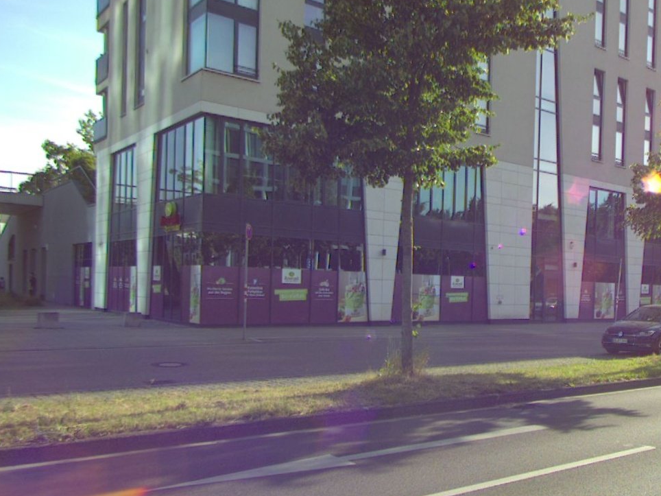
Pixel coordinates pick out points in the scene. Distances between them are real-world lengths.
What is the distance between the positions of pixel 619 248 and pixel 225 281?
22.6 metres

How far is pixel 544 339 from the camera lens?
22.5 metres

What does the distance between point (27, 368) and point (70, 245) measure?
24890 millimetres

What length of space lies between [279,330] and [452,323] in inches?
364

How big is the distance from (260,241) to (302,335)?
14.8ft

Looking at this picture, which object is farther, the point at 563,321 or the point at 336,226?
the point at 563,321

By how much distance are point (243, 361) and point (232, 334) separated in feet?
18.7

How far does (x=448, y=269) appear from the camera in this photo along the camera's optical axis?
28.8m

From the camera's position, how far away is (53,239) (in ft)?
132

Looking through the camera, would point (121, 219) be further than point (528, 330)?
Yes

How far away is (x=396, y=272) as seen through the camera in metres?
27.2

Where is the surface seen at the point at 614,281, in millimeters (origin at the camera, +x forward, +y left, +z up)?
(35172, -15309, -1709)

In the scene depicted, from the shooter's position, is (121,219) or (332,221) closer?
(332,221)

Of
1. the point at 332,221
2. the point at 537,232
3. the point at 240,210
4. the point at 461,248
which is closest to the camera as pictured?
the point at 240,210

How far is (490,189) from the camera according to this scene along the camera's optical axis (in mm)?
29907

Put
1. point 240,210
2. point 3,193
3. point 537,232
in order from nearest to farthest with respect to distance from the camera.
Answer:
point 240,210
point 537,232
point 3,193

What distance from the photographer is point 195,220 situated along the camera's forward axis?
23.3m

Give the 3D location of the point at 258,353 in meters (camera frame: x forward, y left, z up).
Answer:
(16.71, 1.73, -2.47)

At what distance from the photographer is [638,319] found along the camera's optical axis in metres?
18.6

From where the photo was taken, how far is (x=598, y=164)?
112ft

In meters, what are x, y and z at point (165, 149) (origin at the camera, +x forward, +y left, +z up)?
(26.01, 5.92, 3.42)

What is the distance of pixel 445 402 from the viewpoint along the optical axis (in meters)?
9.10

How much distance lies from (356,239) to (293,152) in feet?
52.7
